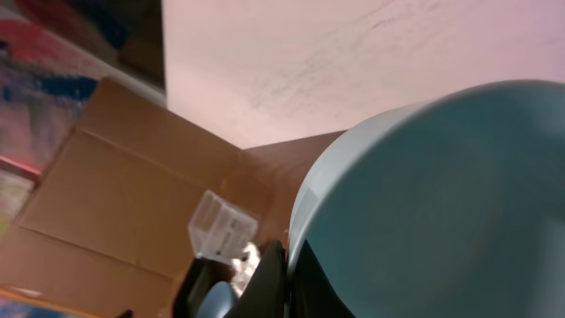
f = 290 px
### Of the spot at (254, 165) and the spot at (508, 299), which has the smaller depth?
spot at (508, 299)

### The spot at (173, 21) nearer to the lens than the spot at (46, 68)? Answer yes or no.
Yes.

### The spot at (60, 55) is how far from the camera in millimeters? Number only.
1023

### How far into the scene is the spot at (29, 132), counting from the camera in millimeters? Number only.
986

